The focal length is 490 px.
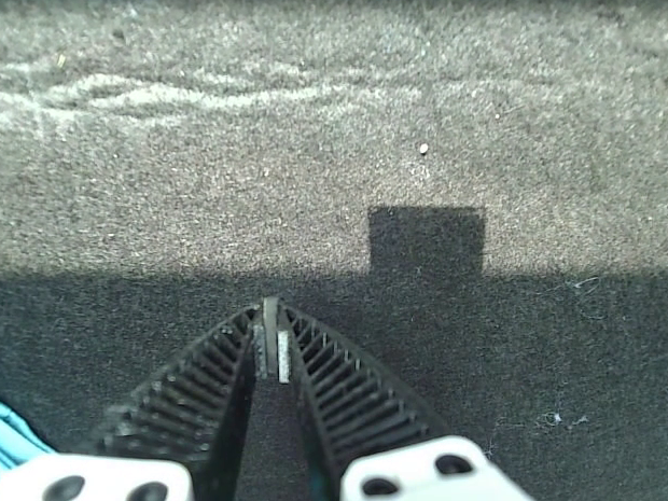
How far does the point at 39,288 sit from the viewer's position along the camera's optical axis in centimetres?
16.1

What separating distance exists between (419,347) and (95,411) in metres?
0.121

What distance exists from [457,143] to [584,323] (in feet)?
0.263

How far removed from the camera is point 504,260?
0.163 metres

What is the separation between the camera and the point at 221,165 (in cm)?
14.7

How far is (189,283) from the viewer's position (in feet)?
0.530

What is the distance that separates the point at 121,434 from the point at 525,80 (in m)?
0.134

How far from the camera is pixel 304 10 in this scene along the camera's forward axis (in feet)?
0.433

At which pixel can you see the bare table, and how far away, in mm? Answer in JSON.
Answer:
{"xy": [439, 92], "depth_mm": 142}

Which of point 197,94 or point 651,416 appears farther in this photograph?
point 651,416

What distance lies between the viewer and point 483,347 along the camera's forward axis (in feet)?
0.577

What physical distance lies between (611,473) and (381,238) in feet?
0.465

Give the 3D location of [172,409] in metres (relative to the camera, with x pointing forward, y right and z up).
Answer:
(0.090, -0.030, -0.029)

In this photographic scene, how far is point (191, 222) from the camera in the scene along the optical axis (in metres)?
0.154

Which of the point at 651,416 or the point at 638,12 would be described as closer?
the point at 638,12

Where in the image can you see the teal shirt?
(2, 427)

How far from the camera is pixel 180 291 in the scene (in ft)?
0.533

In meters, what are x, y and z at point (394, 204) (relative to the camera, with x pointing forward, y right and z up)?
(0.154, 0.019, 0.015)
